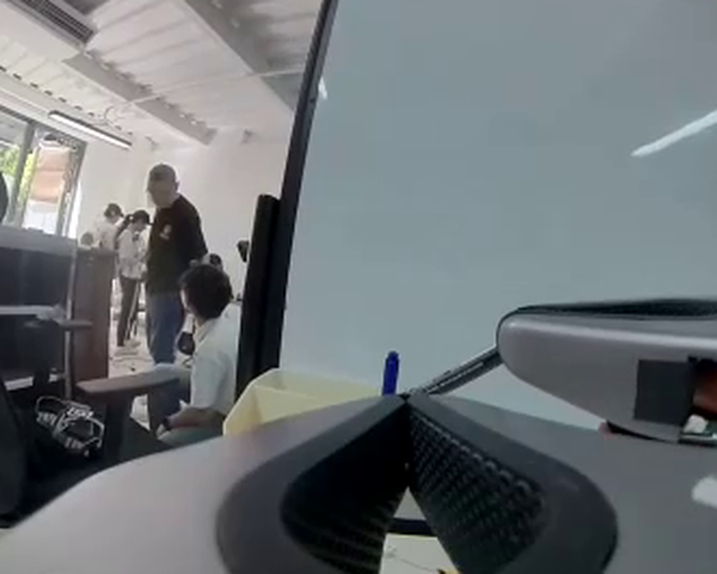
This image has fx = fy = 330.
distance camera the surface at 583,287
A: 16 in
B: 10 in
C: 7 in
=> B: 10 in
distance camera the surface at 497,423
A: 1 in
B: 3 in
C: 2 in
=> B: 3 in
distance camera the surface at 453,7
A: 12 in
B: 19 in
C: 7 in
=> A: 12 in
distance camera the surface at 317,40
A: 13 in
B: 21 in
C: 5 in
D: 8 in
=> A: 13 in
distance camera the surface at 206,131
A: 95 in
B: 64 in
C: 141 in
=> C: 141 in
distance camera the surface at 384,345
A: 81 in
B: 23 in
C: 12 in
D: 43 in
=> C: 12 in
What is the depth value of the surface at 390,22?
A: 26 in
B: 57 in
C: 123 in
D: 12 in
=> D: 12 in
